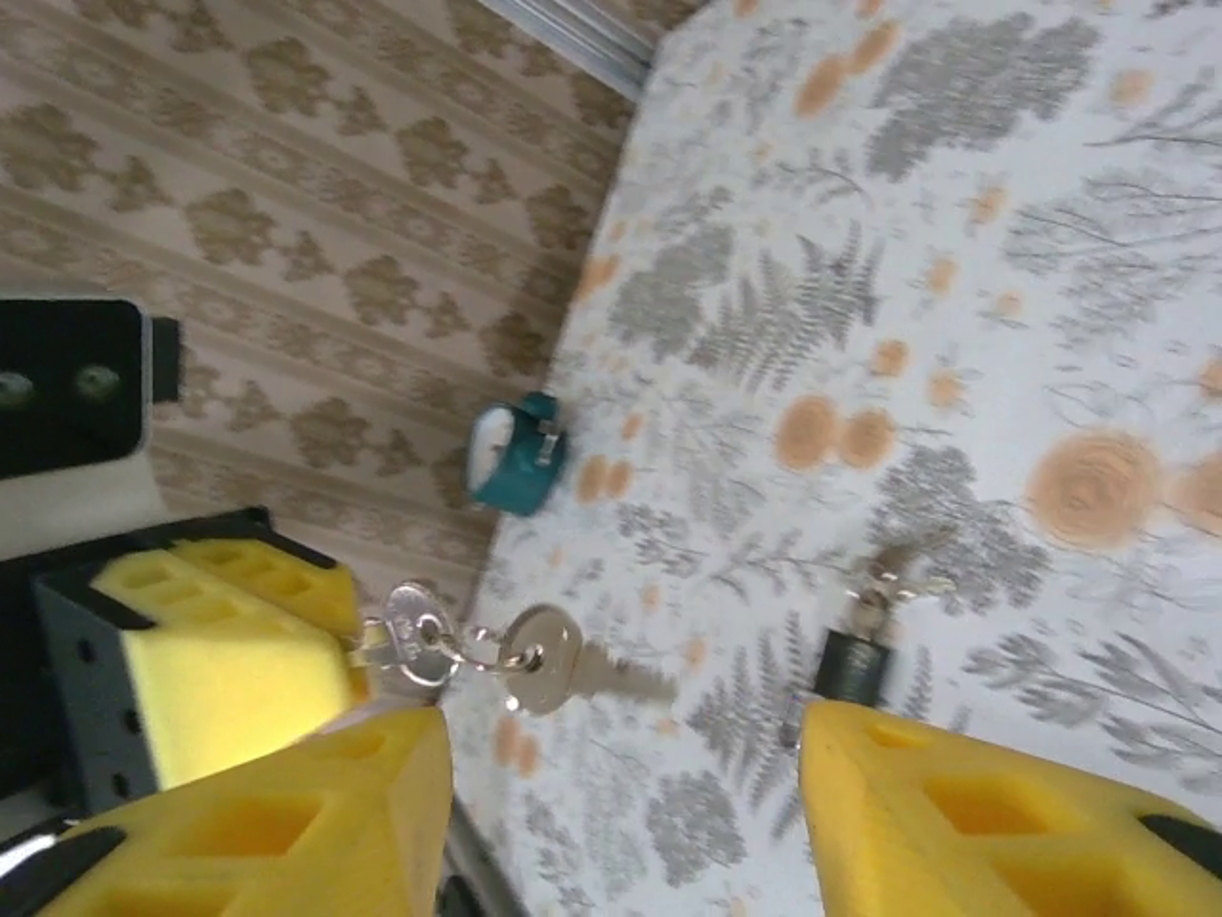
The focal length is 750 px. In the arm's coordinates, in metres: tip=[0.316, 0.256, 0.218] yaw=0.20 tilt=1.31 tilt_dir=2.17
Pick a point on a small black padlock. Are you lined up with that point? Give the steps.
Small black padlock: pixel (850, 665)
Going straight down, the gripper lands: right of the image
Offset right in the image ≈ -0.109 m
Offset up in the image ≈ 0.087 m
Image right, in the arm's axes = (cos(yaw), sin(yaw)) = (cos(0.20), sin(0.20)) = (0.980, 0.199)
Image up, in the arm's axes = (-sin(yaw), cos(yaw)) = (-0.199, 0.980)
Move = offset right · image right + offset up · image up = -0.109 · (0.980, 0.199) + 0.087 · (-0.199, 0.980) = (-0.124, 0.064) m
Target = tip + move = (0.316, 0.256) + (-0.124, 0.064) = (0.192, 0.320) m
Length of the move = √((-0.124)² + 0.064²) = 0.140 m
Lined up (within 0.02 m)? 0.140 ≥ 0.02, so no
